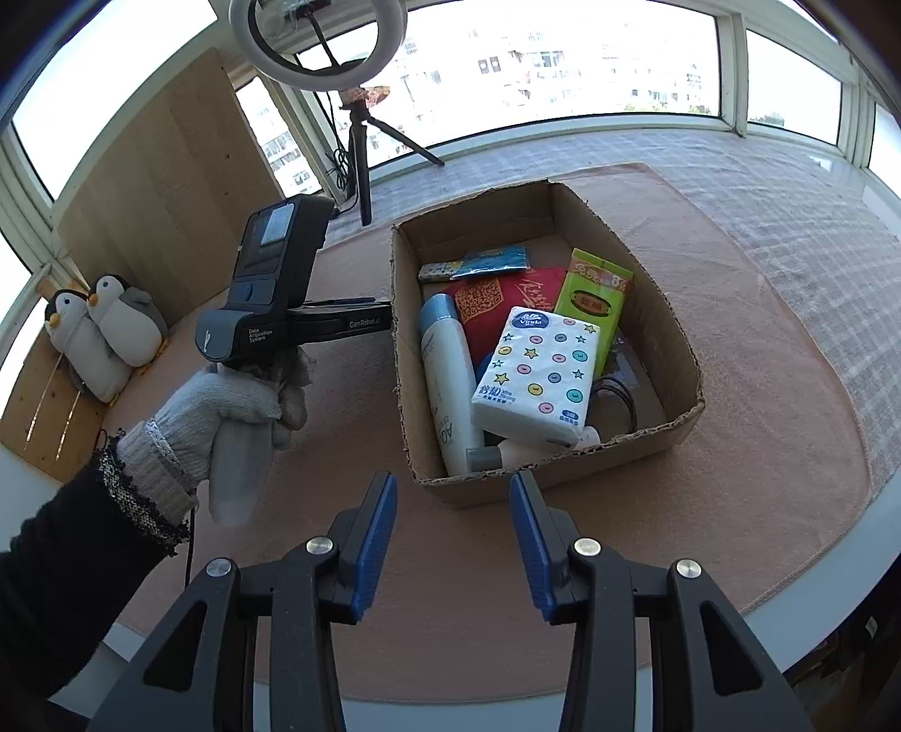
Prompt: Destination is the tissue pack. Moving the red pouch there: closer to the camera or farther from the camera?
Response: closer

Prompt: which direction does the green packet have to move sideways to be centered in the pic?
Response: left

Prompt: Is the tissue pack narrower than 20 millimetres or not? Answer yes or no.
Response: no

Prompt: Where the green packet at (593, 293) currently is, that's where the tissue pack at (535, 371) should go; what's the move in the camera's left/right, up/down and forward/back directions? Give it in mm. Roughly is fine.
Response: right 53 millimetres, up 55 millimetres and forward 45 millimetres

